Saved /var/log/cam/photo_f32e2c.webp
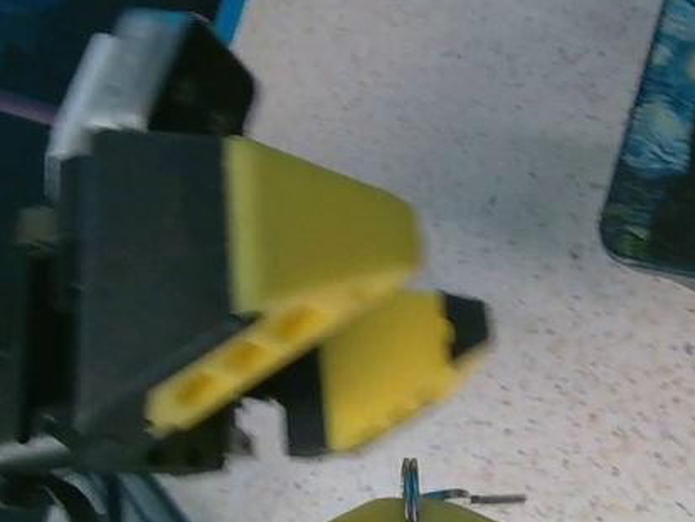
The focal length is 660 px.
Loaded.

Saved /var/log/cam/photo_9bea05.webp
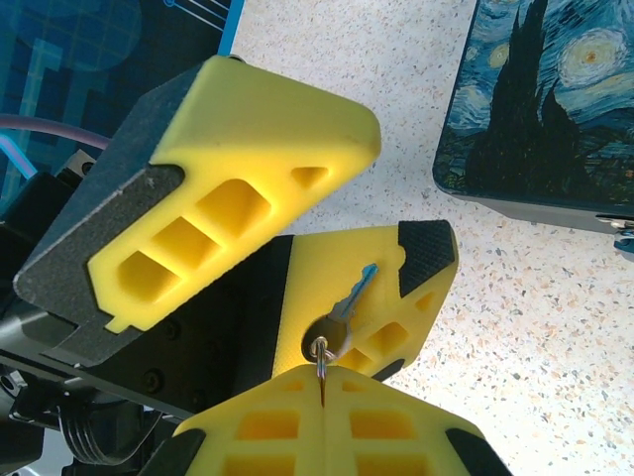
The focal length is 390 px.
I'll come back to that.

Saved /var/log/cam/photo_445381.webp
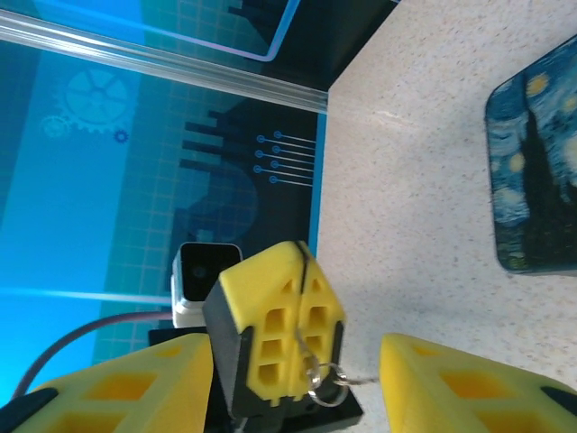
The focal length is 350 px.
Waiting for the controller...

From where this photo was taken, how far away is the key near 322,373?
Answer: ~15.2 cm
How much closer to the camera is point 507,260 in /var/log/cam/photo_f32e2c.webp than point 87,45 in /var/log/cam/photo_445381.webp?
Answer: 38.1 cm
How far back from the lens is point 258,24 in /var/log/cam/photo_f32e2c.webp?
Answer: ~63.1 cm
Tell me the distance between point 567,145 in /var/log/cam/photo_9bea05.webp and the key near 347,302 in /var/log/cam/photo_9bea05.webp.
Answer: ~11.9 cm
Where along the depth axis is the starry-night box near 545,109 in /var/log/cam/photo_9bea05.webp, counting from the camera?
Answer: ~16.4 cm
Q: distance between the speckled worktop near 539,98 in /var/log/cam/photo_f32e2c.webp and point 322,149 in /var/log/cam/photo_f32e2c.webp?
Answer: ~19.3 cm
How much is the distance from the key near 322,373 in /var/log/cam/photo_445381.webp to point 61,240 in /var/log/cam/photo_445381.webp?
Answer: ~68.9 cm
